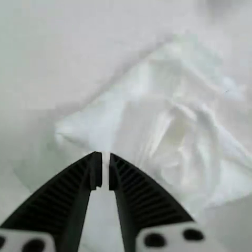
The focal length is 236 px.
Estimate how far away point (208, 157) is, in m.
0.194
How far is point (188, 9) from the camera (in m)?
0.171
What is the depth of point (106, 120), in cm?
18.9
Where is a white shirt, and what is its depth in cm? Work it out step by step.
Pixel: (176, 126)
Edges: (122, 76), (217, 204)
Size in the image = sqrt((217 - 122)^2 + (204 - 76)^2) = 159 px
True size ≈ 13.5 cm
Distance from the camera = focal length * true size / size in the image = 236 * 13.5 / 159 = 20.0 cm
